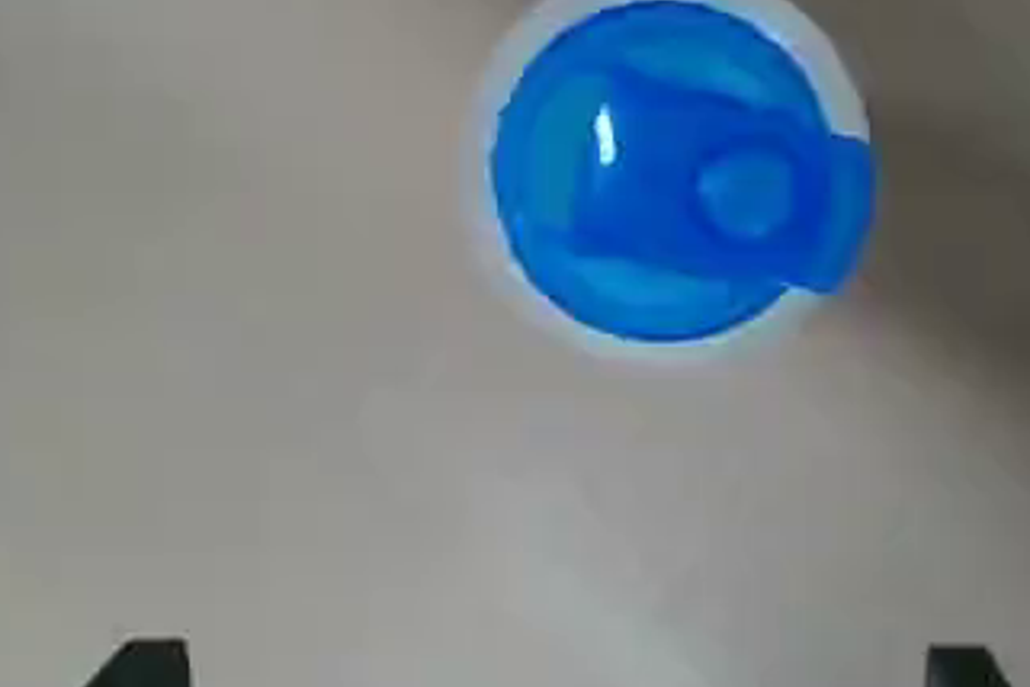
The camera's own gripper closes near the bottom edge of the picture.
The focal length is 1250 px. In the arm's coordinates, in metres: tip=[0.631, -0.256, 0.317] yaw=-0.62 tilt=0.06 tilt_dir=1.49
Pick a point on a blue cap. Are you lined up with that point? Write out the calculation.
Blue cap: pixel (678, 181)
Spot straight below the gripper: (648, 332)
Offset right in the picture ≈ 0.014 m
Offset up in the picture ≈ 0.060 m
Picture right, in the arm's axes = (cos(yaw), sin(yaw)) = (cos(-0.62), sin(-0.62)) = (0.814, -0.581)
Picture up, in the arm's axes = (-sin(yaw), cos(yaw)) = (0.581, 0.814)
Move = offset right × picture right + offset up × picture up = 0.014 × (0.814, -0.581) + 0.060 × (0.581, 0.814) = (0.046, 0.041) m
New position = tip + move = (0.631, -0.256) + (0.046, 0.041) = (0.677, -0.215) m
Distance to move = √(0.046² + 0.041²) = 0.062 m
Lined up (within 0.02 m)? 0.062 ≥ 0.02, so no
